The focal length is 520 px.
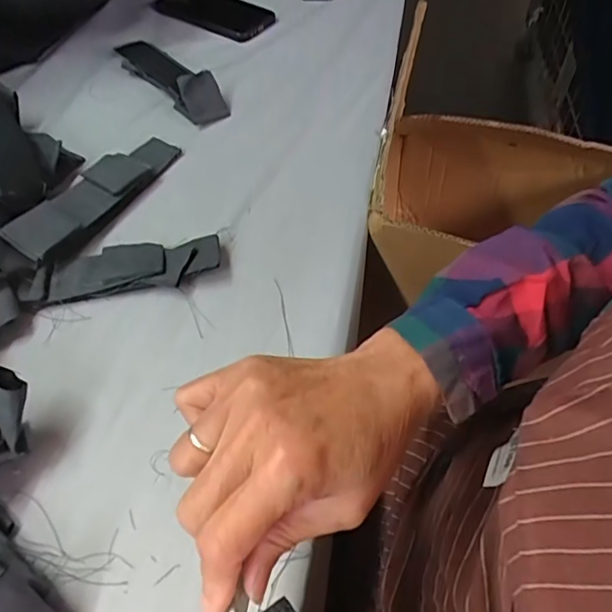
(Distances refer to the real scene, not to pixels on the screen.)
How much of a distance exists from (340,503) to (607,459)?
4.13 inches

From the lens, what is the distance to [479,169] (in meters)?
0.93

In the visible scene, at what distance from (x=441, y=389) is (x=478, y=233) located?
0.93 metres

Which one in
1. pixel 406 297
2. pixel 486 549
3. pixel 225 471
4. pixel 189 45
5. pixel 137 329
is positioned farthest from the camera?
pixel 189 45

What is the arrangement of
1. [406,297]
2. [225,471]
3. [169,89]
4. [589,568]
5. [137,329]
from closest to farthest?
[589,568], [225,471], [137,329], [406,297], [169,89]

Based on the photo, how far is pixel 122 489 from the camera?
35.2 cm

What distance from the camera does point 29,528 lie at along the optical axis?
0.34m

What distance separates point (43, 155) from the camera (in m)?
0.51

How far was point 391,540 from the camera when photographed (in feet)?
1.22

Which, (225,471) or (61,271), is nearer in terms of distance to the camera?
(225,471)

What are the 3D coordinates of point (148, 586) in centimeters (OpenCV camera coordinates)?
(-9.6, 17.1, 31.7)

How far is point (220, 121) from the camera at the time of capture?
1.897 ft

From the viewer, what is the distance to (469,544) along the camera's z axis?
302 millimetres

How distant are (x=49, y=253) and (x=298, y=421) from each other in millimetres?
336

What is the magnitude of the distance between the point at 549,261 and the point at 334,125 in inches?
17.54

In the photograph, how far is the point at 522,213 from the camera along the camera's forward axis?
1.04 m

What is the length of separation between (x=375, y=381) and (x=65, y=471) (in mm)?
244

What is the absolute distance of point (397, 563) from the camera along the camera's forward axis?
36.2 cm

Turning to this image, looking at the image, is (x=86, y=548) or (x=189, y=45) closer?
(x=86, y=548)

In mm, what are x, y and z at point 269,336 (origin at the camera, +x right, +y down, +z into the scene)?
(-30, 25, 425)

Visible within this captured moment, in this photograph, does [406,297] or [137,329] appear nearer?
[137,329]

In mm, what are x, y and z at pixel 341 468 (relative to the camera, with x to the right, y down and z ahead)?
(14, 65, 210)

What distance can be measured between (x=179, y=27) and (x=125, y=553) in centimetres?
64.5
